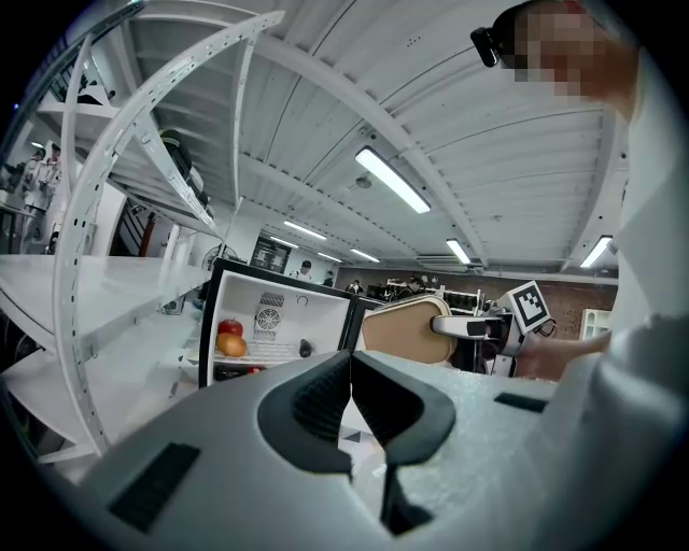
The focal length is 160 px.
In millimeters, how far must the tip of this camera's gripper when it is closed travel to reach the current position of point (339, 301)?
453

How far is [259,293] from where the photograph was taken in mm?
549

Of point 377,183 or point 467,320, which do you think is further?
point 377,183

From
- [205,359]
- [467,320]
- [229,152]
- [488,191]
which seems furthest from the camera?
[488,191]

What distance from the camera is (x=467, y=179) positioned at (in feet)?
5.166

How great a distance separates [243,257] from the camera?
4.351 meters

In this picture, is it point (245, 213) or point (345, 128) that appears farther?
point (245, 213)

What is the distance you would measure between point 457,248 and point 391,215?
4.668ft

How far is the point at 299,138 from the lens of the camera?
167.2 cm

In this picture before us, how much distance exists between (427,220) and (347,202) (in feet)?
5.238

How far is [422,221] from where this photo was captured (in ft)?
9.584

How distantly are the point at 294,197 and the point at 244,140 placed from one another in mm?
1586

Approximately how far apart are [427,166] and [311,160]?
1587mm

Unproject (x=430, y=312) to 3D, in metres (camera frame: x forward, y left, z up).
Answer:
(0.237, -0.132, -0.065)

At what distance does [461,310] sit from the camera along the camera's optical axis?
340.9 cm

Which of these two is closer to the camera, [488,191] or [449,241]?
[488,191]

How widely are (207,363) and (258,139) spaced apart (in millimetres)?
2681

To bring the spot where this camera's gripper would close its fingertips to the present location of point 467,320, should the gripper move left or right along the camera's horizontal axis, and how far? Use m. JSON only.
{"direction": "right", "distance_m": 0.163}

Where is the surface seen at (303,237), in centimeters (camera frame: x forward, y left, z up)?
(474.9, 131.8, 104.7)

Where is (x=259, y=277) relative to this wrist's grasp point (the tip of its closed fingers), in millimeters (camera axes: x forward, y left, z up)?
(254, 216, 41)

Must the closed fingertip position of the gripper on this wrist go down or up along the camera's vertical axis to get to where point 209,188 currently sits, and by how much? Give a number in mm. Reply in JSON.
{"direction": "up", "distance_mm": 897}

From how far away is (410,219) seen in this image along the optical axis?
2998 mm

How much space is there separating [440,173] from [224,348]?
2.451 m

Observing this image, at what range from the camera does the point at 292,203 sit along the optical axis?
3607mm

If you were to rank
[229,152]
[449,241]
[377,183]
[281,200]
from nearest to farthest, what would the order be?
[229,152]
[377,183]
[449,241]
[281,200]

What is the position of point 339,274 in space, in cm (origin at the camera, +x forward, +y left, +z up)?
(589.2, 26.1, -10.9)

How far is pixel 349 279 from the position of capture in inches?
220.78
